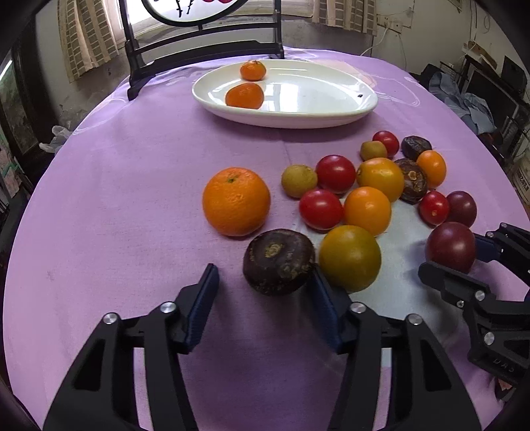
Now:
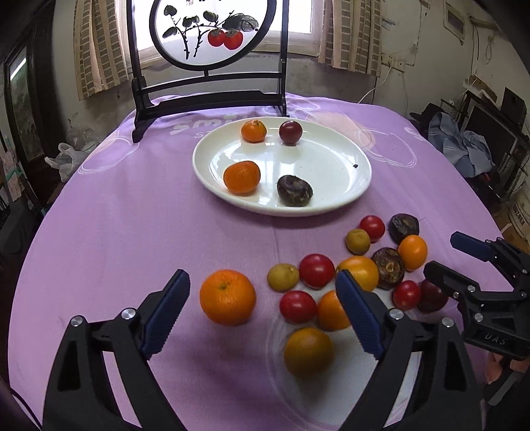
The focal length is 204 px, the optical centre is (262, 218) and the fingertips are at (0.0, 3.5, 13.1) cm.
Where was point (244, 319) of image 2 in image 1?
[258, 223]
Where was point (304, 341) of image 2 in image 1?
[340, 238]
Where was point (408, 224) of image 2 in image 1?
[421, 144]
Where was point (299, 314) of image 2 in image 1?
[324, 217]
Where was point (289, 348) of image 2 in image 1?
[323, 249]
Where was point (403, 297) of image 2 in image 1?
[432, 207]
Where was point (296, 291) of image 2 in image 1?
[317, 189]
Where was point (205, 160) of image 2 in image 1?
[205, 91]
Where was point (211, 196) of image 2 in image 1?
[213, 123]
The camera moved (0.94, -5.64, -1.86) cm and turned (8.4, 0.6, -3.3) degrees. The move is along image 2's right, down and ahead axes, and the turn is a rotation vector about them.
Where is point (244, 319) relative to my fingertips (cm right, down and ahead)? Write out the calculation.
Same point in image 1: (258, 223)
Lens distortion: too large to triangulate
Estimated depth ≈ 14.3 cm
Right of the camera ≈ -1.3 cm
Down from the camera ≈ 7.8 cm
Offset = (right, down, depth) - fingertips = (-1.3, 7.8, 14.3) - (0.0, 3.5, 13.1) = (-1.3, 4.3, 1.2) cm
Would closing now pinch that exact spot? no
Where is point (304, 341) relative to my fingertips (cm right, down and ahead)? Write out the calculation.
Same point in image 1: (340, 238)
Lens distortion: too large to triangulate
Estimated depth ≈ 12.0 cm
Right of the camera ≈ 2.9 cm
Down from the camera ≈ 8.5 cm
Offset = (right, down, depth) - fingertips = (2.9, 8.5, 12.0) - (0.0, 3.5, 13.1) = (2.9, 5.0, -1.1) cm
Would closing now pinch that exact spot? no
